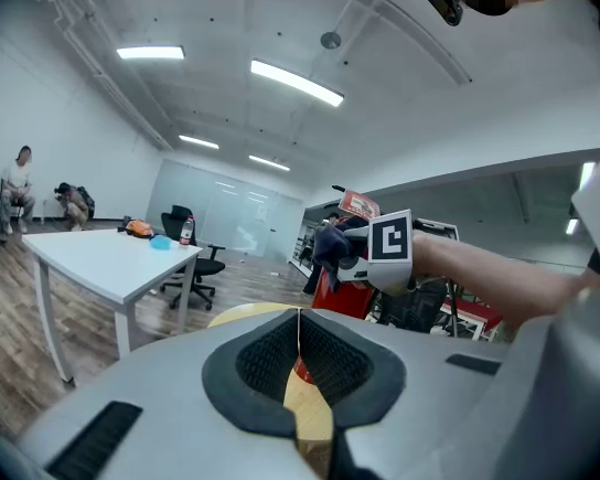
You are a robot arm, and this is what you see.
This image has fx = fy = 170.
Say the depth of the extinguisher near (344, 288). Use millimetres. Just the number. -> 359
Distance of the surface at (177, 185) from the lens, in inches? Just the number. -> 186.5
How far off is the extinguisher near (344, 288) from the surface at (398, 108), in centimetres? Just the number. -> 355.8
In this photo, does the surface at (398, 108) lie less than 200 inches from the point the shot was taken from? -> Yes
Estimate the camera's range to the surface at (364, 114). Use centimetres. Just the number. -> 271.1
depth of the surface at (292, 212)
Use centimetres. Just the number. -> 596.8
